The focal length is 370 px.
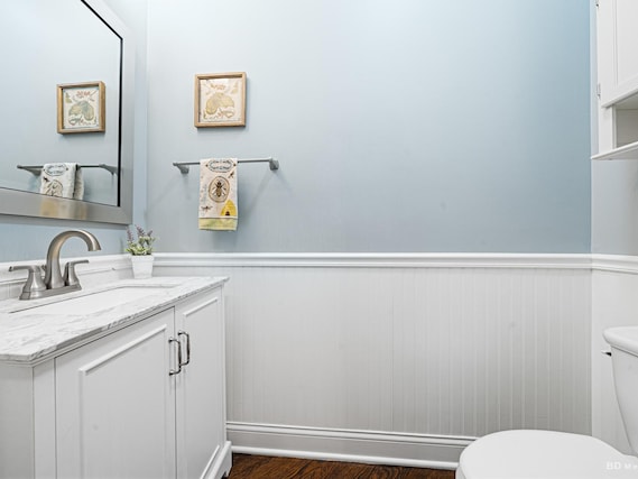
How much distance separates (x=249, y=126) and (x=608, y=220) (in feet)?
5.08

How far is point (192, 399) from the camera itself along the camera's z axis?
1.23 metres

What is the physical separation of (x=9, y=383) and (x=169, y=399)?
0.53 meters

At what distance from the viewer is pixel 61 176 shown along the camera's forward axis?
1287mm

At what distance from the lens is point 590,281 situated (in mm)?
1604

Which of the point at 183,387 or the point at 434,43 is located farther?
the point at 434,43

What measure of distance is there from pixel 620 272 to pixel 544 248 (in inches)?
10.4

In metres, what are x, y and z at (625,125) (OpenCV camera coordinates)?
(0.95, -0.35, 1.20)

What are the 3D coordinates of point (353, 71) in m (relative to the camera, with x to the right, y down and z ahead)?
(0.16, -0.76, 1.70)

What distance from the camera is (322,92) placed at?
1.71 m

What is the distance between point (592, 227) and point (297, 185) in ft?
4.12

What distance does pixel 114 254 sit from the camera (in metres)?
1.61

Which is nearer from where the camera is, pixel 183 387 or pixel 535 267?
pixel 183 387

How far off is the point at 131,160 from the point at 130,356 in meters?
1.11

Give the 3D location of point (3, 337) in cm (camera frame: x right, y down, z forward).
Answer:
(-57, 18, 66)

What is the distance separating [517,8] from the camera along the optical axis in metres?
1.62

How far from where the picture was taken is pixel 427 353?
1.66m

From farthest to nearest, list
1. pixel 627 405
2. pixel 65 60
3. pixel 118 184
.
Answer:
1. pixel 118 184
2. pixel 65 60
3. pixel 627 405

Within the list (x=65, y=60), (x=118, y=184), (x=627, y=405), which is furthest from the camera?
(x=118, y=184)

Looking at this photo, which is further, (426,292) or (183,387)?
(426,292)

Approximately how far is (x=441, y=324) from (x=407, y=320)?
14 centimetres

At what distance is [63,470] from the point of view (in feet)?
2.20

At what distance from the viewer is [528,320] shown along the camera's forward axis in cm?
163
